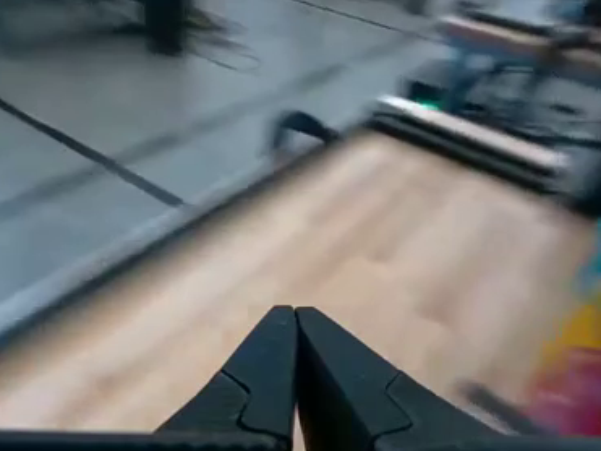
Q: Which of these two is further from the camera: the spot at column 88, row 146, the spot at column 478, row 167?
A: The spot at column 88, row 146
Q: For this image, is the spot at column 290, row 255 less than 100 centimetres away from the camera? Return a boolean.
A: True
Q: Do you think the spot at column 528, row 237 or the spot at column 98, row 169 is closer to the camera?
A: The spot at column 528, row 237
